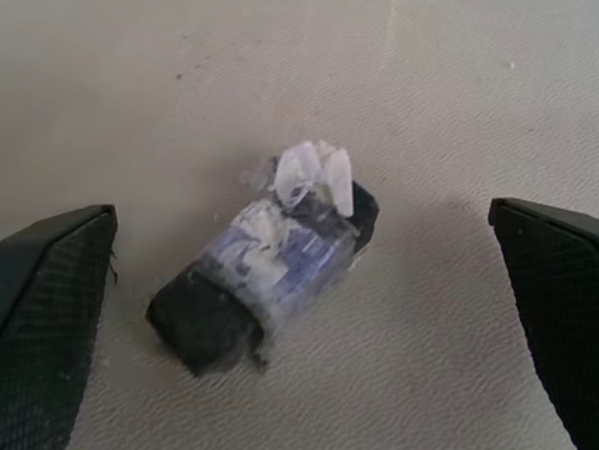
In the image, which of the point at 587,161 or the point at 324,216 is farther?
the point at 587,161

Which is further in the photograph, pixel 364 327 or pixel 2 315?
pixel 364 327

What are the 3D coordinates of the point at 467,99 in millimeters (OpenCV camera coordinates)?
(38, -29, 127)

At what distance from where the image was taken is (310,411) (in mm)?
92

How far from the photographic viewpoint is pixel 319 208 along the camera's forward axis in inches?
3.68

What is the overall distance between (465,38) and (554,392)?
87 millimetres

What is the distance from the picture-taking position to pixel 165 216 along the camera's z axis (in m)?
0.11

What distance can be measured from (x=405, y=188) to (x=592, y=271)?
1.76 inches

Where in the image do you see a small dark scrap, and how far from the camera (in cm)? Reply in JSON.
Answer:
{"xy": [261, 271], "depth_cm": 8.6}

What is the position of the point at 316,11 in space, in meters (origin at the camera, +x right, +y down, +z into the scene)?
(0.004, -0.054, 0.138)

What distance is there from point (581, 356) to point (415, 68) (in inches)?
3.00

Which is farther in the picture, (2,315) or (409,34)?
(409,34)

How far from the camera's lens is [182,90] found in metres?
0.12

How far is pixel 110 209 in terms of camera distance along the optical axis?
88 millimetres

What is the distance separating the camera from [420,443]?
0.09 meters

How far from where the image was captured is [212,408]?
0.09 meters

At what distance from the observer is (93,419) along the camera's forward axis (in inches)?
3.45
